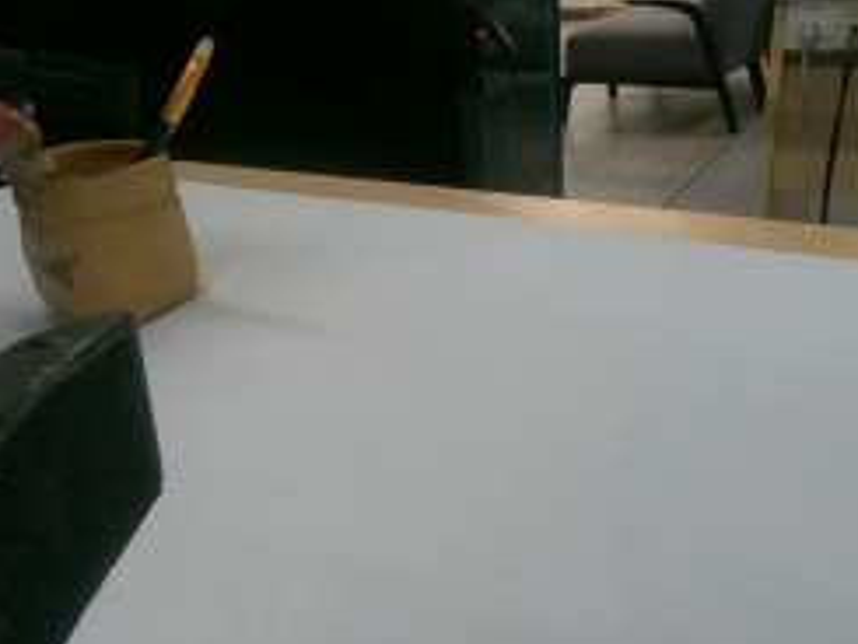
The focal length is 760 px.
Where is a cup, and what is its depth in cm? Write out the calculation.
Pixel: (106, 232)
Edge pixels: (27, 252), (183, 213)
Apparent size = √((183 - 27)² + (252 - 213)²) = 161 px
True size ≈ 7.5 cm
Depth = focal length × true size / apparent size = 760 × 7.5 / 161 = 35.4 cm
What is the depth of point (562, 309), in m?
0.362
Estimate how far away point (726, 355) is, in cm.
31.3
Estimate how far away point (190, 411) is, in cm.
30.9
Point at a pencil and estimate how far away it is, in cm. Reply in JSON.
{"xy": [183, 92], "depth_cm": 35.5}
